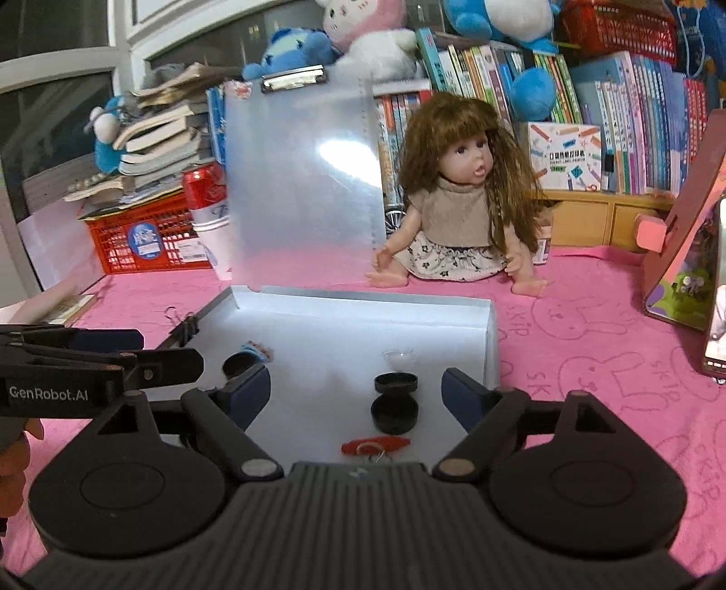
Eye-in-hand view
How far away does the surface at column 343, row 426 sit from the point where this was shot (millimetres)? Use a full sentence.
From the lens, the surface at column 343, row 426 is about 233 millimetres away.
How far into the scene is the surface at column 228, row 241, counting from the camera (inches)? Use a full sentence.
The surface at column 228, row 241 lies at roughly 18.5 inches from the camera.
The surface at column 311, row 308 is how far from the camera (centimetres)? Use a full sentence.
The surface at column 311, row 308 appears at a camera distance of 36.3 centimetres.
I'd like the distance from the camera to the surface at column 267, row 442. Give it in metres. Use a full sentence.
Seen from the camera, the surface at column 267, row 442 lies at a depth of 0.224 metres.
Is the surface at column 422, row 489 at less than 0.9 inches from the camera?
no
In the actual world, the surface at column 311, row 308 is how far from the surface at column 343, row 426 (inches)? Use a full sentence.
As the crow flies, the surface at column 311, row 308 to the surface at column 343, row 426 is 6.2 inches.
